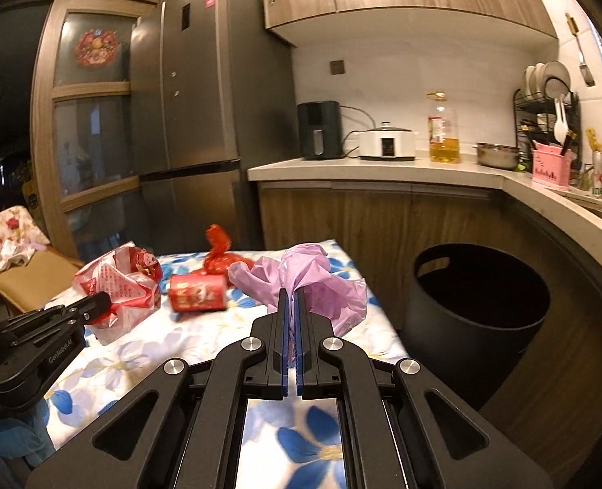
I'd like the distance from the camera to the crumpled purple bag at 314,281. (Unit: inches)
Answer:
Around 5.2in
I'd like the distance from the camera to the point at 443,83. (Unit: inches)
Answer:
Around 37.1in
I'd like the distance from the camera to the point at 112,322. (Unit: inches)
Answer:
Around 6.4in
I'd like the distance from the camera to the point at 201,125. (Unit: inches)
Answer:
Around 32.7in
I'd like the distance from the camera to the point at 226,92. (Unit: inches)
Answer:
Around 30.4in
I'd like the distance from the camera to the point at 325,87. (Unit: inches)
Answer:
Around 47.5in
